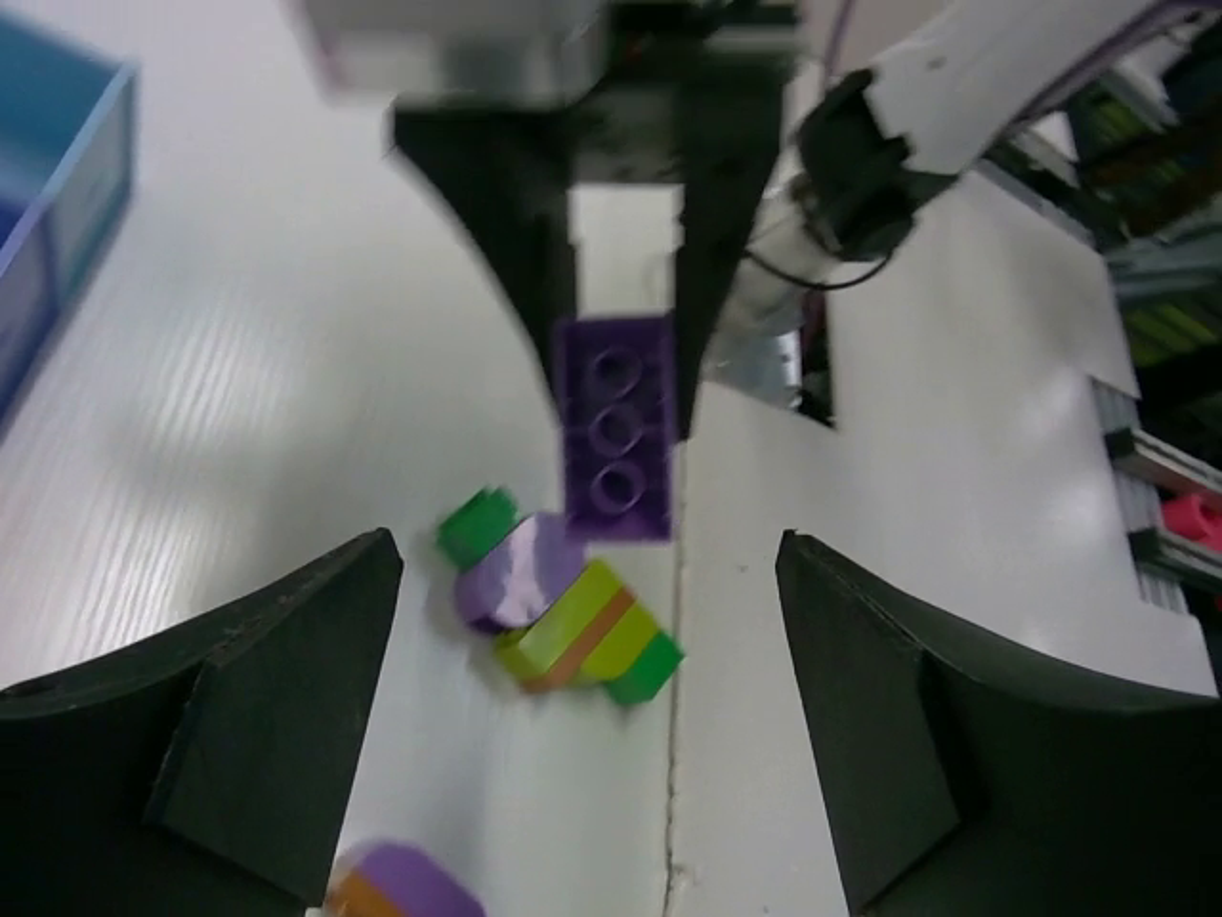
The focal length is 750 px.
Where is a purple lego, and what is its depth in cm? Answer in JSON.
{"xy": [613, 362], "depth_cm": 21.1}
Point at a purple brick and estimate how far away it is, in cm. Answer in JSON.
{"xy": [417, 887], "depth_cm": 27.9}
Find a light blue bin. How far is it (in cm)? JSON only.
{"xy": [65, 100], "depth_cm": 30.0}
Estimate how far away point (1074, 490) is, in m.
0.688
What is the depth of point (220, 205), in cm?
36.3
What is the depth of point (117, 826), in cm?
6.8
